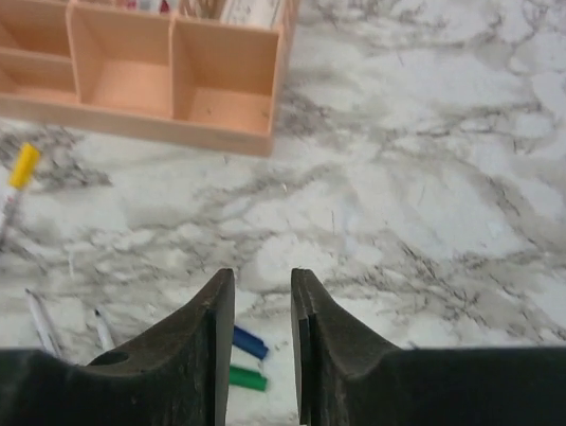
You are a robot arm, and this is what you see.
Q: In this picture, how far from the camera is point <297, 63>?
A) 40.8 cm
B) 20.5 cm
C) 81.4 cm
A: A
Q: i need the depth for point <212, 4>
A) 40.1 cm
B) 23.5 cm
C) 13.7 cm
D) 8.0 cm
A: A
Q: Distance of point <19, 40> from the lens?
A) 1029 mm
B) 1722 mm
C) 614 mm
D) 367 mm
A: D
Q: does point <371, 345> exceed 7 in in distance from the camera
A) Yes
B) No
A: B
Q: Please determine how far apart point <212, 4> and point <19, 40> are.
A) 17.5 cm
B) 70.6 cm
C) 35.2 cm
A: A
